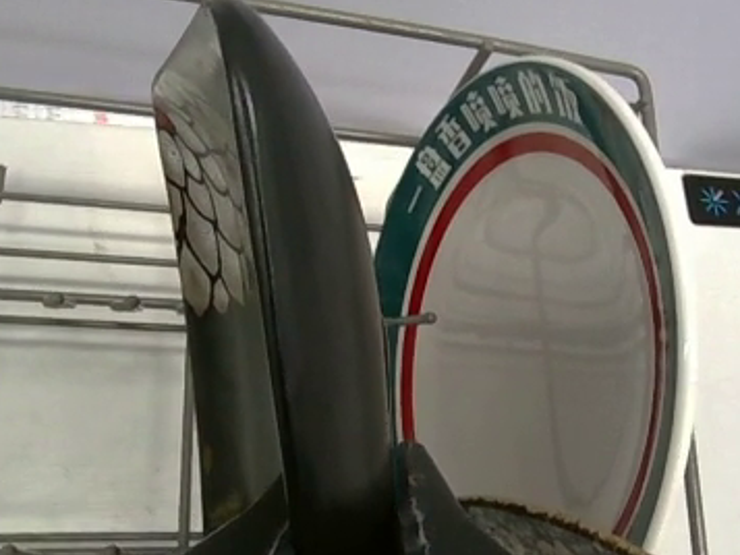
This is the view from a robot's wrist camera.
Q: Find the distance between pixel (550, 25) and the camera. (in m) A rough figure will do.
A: approx. 0.39 m
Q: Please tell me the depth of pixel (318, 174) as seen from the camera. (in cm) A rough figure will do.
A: approx. 11 cm
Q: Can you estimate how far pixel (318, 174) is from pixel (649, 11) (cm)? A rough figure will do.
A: approx. 32 cm
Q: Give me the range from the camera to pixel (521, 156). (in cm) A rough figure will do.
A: approx. 23 cm
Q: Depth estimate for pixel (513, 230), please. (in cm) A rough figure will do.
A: approx. 23 cm
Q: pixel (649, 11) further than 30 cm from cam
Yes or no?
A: yes
